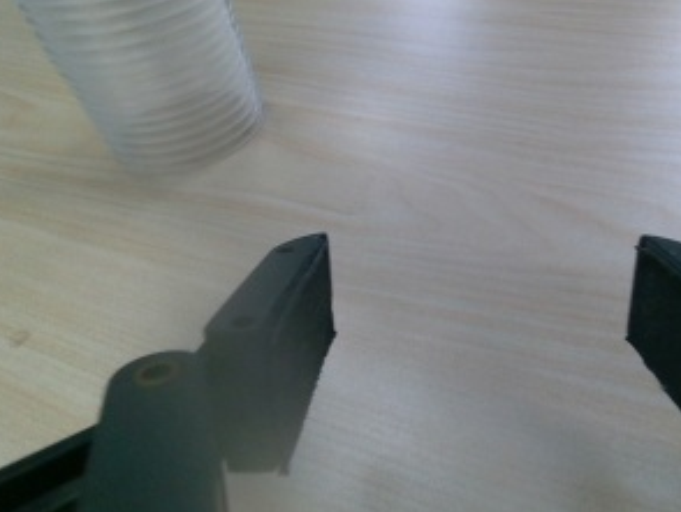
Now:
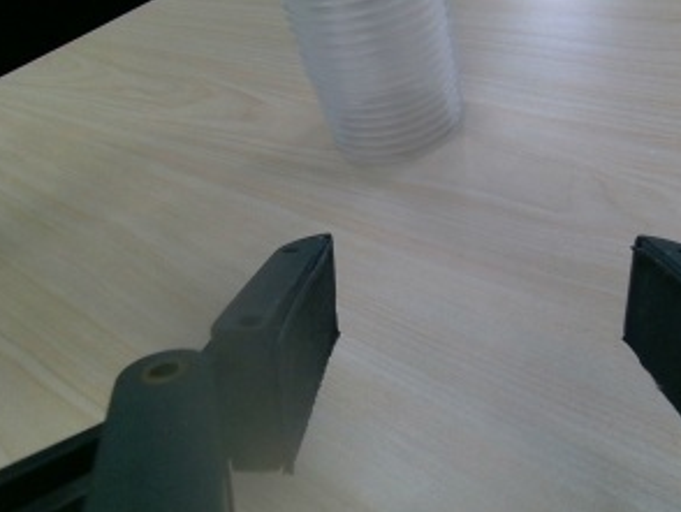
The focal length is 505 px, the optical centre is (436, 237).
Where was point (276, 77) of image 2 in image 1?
[58, 78]
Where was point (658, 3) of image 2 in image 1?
[474, 5]
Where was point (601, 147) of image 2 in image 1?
[403, 146]
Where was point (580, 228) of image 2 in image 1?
[372, 231]
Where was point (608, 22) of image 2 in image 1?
[425, 22]
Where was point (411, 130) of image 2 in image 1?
[196, 134]
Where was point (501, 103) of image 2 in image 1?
[308, 103]
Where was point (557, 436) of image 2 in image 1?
[320, 465]
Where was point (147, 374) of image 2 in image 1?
on the gripper
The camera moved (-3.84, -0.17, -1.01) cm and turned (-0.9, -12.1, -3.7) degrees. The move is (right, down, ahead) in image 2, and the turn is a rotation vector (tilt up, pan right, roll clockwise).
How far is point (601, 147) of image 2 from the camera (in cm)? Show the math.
In image 1: (403, 146)
Lens distortion: small
Corrected for the turn = (403, 146) rotated by (0.9, 12.1, 3.7) degrees = (517, 138)
Parallax in x = 517 - 601 = -84 px
Pixels from centre = 517 - 436 = 81 px
Depth = (focal length * move right - pixels from centre * move ahead) / parallax = (505 * (-3.84) - 81 * (-1.01)) / (-84) = (-1939.2 - (-81.81)) / (-84) = -1857.39 / (-84) = 22.1 cm
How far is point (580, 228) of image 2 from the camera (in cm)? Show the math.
In image 1: (372, 231)
Lens distortion: small
Corrected for the turn = (372, 231) rotated by (0.9, 12.1, 3.7) degrees = (480, 222)
Parallax in x = 480 - 580 = -100 px
Pixels from centre = 480 - 436 = 44 px
Depth = (focal length * move right - pixels from centre * move ahead) / parallax = (505 * (-3.84) - 44 * (-1.01)) / (-100) = (-1939.2 - (-44.44)) / (-100) = -1894.76 / (-100) = 18.9 cm
